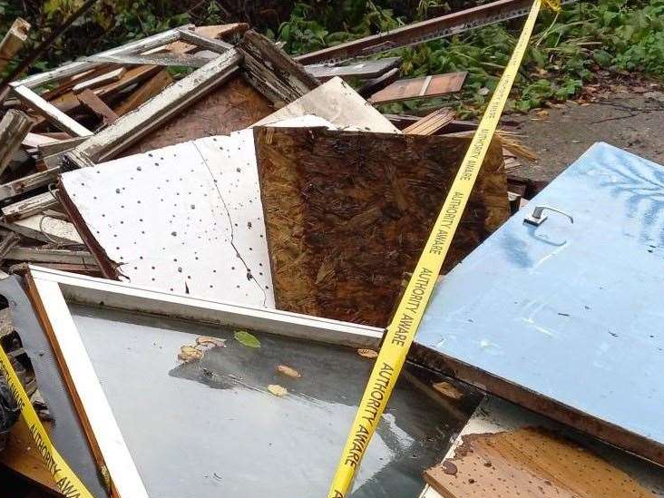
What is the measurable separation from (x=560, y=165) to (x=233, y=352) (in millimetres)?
3147

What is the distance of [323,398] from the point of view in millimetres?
2745

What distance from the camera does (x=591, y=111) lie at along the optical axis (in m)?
6.33

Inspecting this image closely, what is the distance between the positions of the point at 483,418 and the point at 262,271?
1.37 m

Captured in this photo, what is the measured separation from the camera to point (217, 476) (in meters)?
2.29

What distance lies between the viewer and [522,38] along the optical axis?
3.73 meters

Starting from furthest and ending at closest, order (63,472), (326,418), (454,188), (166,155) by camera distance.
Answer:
1. (166,155)
2. (454,188)
3. (326,418)
4. (63,472)

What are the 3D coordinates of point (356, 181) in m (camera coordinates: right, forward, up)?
(0.08, 3.62, 0.24)

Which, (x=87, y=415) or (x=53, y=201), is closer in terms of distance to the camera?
(x=87, y=415)

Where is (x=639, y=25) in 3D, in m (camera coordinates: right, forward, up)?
(2.12, 7.21, 1.54)

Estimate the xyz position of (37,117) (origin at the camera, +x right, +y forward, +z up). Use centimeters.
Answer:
(-151, 506, 67)

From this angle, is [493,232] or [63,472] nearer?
[63,472]

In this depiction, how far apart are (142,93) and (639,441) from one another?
11.8 ft

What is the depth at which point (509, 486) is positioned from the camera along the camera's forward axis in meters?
2.25

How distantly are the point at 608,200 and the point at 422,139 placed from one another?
2.25ft

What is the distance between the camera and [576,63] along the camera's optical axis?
22.6 feet

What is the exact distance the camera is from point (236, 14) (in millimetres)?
7536

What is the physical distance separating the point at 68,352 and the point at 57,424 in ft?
0.62

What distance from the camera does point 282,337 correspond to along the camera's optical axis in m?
3.01

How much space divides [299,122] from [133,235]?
916 millimetres

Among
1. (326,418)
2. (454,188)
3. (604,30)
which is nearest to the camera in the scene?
(326,418)

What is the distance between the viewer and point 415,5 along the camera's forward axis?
7591 millimetres

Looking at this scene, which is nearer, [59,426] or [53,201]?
[59,426]
